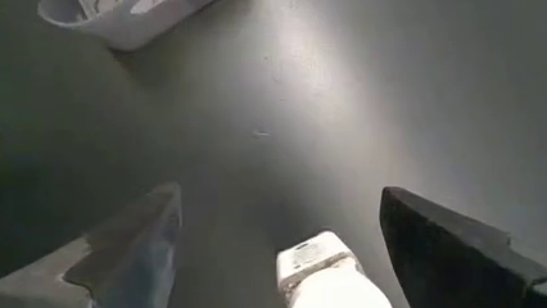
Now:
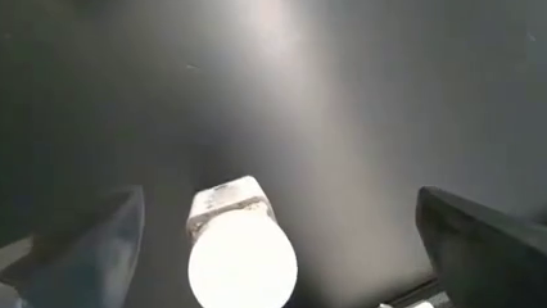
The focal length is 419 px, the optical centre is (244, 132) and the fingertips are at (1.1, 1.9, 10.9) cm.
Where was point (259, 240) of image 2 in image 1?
[354, 298]
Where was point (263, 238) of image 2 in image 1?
[358, 295]
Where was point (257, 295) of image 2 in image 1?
out of view
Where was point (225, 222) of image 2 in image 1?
[317, 282]
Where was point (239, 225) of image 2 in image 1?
[331, 283]
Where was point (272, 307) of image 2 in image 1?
out of view
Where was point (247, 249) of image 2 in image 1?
[344, 307]
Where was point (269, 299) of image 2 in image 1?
out of view
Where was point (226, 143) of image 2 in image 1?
[299, 201]
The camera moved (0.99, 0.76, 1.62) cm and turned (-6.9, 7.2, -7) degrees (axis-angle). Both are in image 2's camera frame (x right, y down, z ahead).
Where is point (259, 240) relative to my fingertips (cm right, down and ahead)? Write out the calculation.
In image 1: (354, 298)
Lens distortion: small
Corrected for the turn = (354, 298) rotated by (6.9, -7.2, 7) degrees = (279, 247)
Shift in x = 279 - 259 = 20 px
Pixels from centre = 279 - 244 = 35 px
Depth = (focal length * move right - pixels from centre * move ahead) / shift = (419 * 0.99 - 35 * 1.62) / 20 = (414.81 - 56.7) / 20 = 358.11 / 20 = 17.9 cm
Right of the camera = (x - centre x) * depth / focal length = (259 - 244) * 17.9 / 419 = 0.6 cm
Down from the camera = (y - centre y) * depth / focal length = (240 - 132) * 17.9 / 419 = 4.6 cm
From the fingertips = (right, down, depth) - fingertips = (0.6, 4.6, 17.9) - (1.1, 1.9, 10.9) = (-0.5, 2.7, 7.0) cm
Between the fingers? no
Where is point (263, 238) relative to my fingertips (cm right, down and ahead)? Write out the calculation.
In image 1: (358, 295)
Lens distortion: small
Corrected for the turn = (358, 295) rotated by (6.9, -7.2, 7) degrees = (284, 245)
Shift in x = 284 - 263 = 21 px
Pixels from centre = 284 - 244 = 40 px
Depth = (focal length * move right - pixels from centre * move ahead) / shift = (419 * 0.99 - 40 * 1.62) / 21 = (414.81 - 64.8) / 21 = 350.01 / 21 = 16.7 cm
Right of the camera = (x - centre x) * depth / focal length = (263 - 244) * 16.7 / 419 = 0.8 cm
Down from the camera = (y - centre y) * depth / focal length = (238 - 132) * 16.7 / 419 = 4.2 cm
From the fingertips = (right, down, depth) - fingertips = (0.8, 4.2, 16.7) - (1.1, 1.9, 10.9) = (-0.3, 2.3, 5.8) cm
Between the fingers? no
